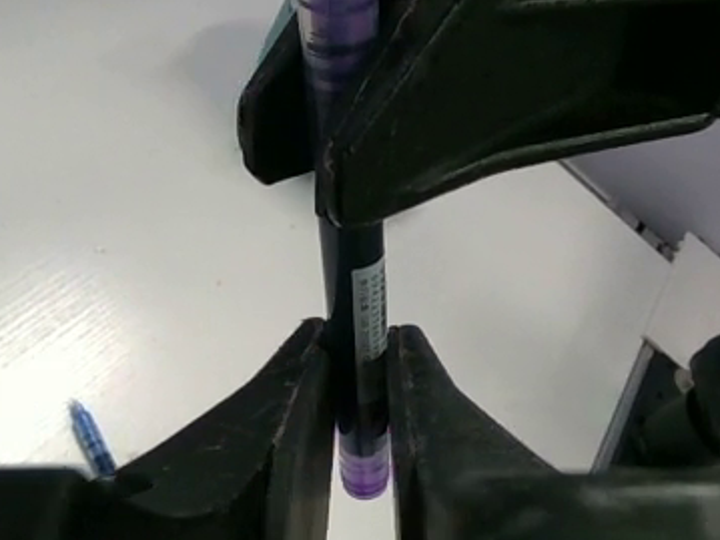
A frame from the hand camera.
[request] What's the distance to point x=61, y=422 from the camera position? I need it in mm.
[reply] ~421 mm.
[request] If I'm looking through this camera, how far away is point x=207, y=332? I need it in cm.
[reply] ~49.1 cm.
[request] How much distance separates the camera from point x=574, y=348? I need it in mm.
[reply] ~642 mm.
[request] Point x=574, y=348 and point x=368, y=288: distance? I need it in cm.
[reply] ~55.3 cm.
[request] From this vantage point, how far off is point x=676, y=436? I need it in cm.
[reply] ~56.5 cm.
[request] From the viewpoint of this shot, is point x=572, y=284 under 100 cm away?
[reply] Yes.
